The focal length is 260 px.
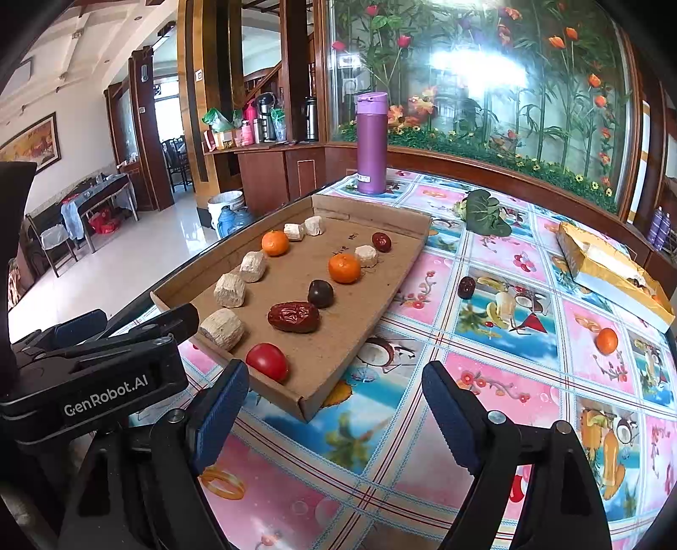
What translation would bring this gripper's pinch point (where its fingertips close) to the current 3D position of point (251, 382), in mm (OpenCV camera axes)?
(-57, 25, 34)

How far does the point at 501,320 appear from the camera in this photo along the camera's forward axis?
0.763 ft

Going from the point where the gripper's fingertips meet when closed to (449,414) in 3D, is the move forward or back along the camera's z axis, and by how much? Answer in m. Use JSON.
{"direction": "back", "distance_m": 0.050}

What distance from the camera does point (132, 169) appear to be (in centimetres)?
268.3

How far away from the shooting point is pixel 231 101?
1.603 meters

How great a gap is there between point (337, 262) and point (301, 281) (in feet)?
0.156

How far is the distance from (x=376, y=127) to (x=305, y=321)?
0.425 m

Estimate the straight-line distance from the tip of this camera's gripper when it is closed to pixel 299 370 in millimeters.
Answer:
78

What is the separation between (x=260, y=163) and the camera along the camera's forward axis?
147.9cm

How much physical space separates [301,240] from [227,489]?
1.013 ft

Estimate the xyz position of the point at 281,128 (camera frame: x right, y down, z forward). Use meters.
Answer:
(-0.357, -1.096, 1.468)

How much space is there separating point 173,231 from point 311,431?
111.30 inches

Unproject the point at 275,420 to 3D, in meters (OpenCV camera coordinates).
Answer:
(-0.042, 0.091, 0.165)

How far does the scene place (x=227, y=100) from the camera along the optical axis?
1.571 meters

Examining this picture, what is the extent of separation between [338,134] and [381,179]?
1.106m

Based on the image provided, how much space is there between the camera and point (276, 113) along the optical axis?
56.34 inches

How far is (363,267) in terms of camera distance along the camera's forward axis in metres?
0.300

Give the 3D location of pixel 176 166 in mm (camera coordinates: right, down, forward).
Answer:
(-2608, -2082, 3348)

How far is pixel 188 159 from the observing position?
6.159 ft

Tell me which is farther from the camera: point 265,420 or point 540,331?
point 540,331

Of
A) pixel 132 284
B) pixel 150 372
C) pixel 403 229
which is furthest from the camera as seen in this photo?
pixel 132 284

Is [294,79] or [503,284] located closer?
[503,284]

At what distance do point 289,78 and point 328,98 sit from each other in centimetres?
30.4

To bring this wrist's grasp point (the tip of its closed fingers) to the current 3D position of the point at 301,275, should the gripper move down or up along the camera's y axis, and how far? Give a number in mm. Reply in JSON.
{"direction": "up", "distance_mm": 56}

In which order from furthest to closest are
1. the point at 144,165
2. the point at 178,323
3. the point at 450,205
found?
the point at 144,165 → the point at 450,205 → the point at 178,323

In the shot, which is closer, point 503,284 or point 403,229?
point 503,284

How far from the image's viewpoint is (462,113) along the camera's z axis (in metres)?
0.976
